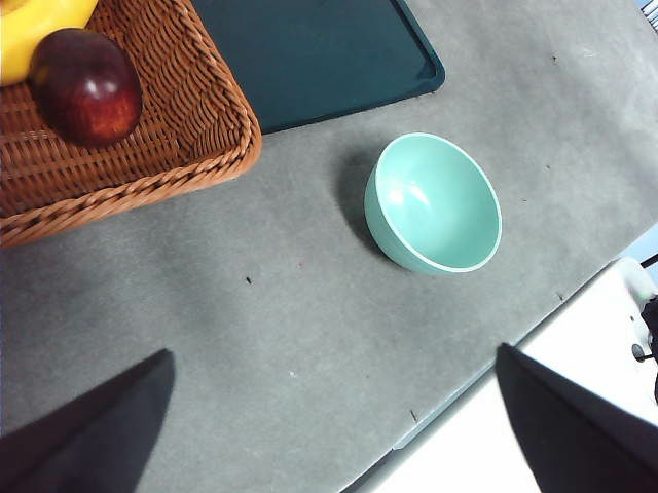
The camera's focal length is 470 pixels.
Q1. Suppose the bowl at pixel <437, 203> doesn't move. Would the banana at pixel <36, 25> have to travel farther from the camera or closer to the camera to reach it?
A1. farther

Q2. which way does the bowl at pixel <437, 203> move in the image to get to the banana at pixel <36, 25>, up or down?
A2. up

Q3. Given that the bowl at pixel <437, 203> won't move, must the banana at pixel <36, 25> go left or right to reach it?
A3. right

